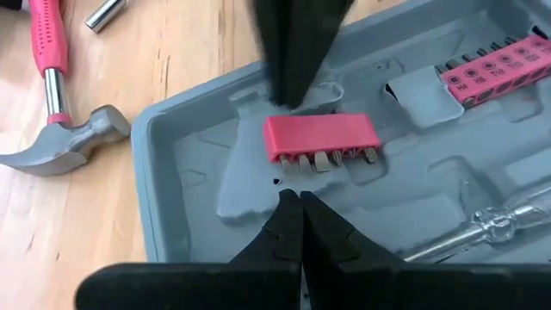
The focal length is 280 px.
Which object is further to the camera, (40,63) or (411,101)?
(40,63)

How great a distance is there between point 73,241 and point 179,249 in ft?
0.213

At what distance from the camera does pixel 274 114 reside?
13.5cm

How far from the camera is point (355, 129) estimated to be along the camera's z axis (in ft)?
0.412

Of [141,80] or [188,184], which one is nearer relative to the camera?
[188,184]

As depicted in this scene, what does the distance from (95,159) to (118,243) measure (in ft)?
0.174

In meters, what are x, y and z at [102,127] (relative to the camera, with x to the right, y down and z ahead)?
(-0.095, -0.016, 0.150)

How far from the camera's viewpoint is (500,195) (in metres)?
0.111

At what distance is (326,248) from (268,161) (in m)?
0.064

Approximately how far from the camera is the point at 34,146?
0.513 ft

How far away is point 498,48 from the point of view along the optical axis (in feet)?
0.438

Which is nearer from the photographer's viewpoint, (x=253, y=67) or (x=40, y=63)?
(x=253, y=67)

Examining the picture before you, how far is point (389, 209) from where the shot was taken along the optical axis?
117 mm

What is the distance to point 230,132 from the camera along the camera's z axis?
0.145 meters

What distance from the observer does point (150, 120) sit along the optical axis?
132 millimetres

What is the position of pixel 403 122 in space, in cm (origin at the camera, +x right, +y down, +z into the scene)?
(5.9, -1.7, 13.2)

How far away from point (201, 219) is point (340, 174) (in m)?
0.066

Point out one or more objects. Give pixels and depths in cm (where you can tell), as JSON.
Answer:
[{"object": "clear-handled screwdriver", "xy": [483, 228]}, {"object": "pink bit holder", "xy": [321, 137], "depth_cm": 12.2}]
